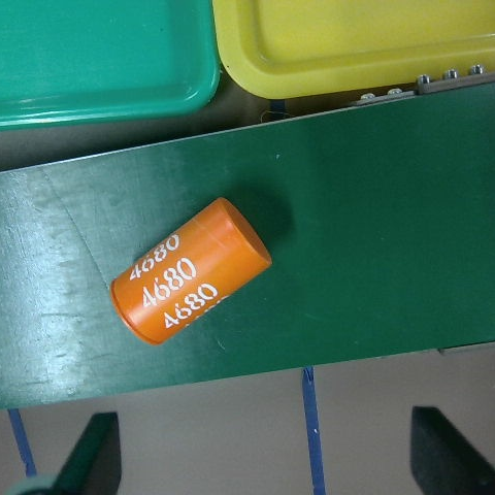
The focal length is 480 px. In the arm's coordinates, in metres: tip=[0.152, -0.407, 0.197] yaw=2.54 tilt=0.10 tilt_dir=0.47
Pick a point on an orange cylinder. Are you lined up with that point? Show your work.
Orange cylinder: at (215, 253)
Spot straight below the gripper: (257, 300)
Offset right in the picture: about -0.022 m
Offset up in the picture: about 0.037 m
Picture right, in the arm's axes = (cos(yaw), sin(yaw)) = (cos(2.54), sin(2.54)) = (-0.824, 0.566)
Picture up, in the arm's axes = (-sin(yaw), cos(yaw)) = (-0.566, -0.824)
Move = offset right * picture right + offset up * picture up = -0.022 * (-0.824, 0.566) + 0.037 * (-0.566, -0.824) = (-0.003, -0.043) m
Goal = tip + move = (0.152, -0.407) + (-0.003, -0.043) = (0.149, -0.450) m
Distance to move = sqrt((-0.003)^2 + (-0.043)^2) = 0.043 m
Lined up (within 0.02 m)? 0.043 >= 0.02, so no
